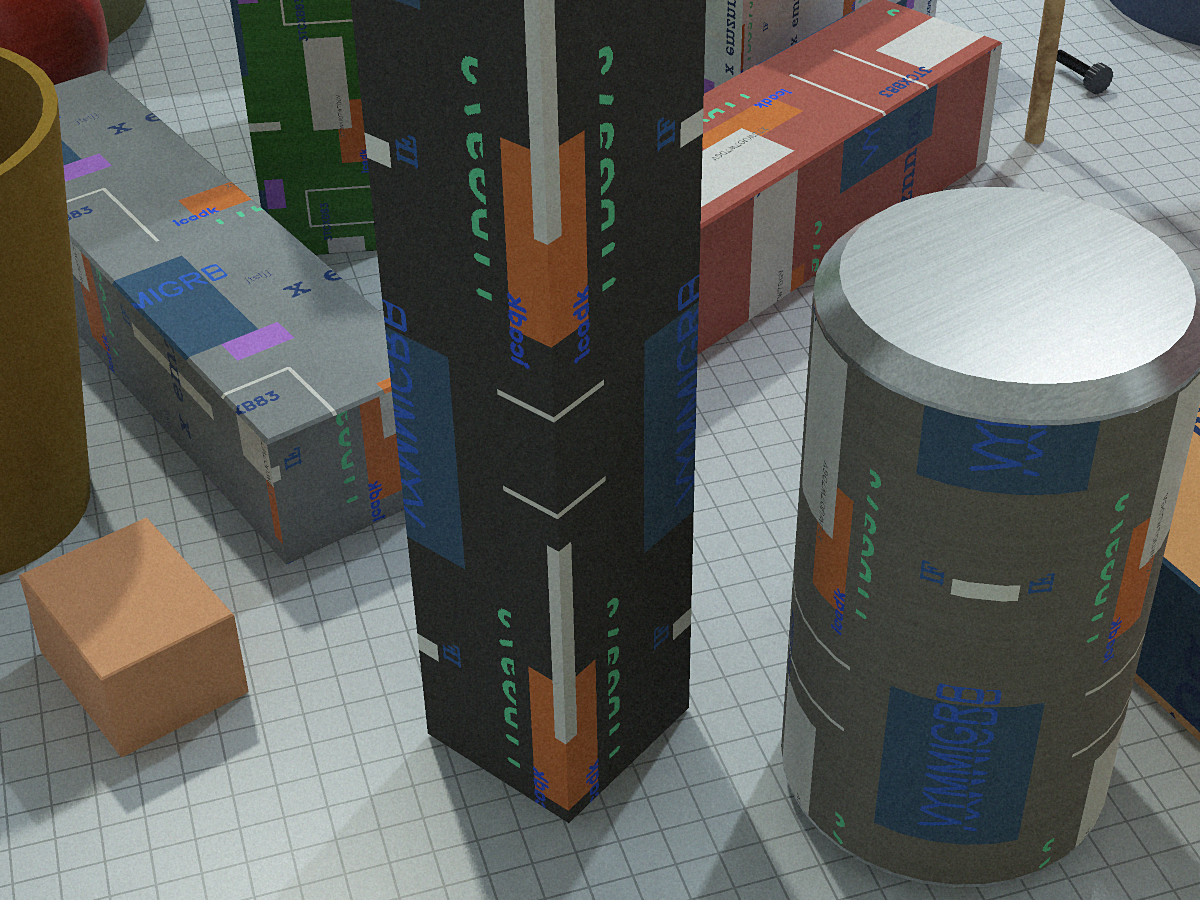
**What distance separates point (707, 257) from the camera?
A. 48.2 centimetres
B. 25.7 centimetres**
A

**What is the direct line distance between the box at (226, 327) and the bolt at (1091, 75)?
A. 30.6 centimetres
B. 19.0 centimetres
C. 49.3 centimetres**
A

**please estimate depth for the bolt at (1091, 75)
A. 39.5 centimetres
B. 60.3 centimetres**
B

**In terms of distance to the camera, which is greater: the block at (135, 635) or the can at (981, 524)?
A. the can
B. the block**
B

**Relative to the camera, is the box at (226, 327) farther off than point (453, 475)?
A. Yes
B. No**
A

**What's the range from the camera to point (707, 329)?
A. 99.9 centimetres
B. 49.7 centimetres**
B

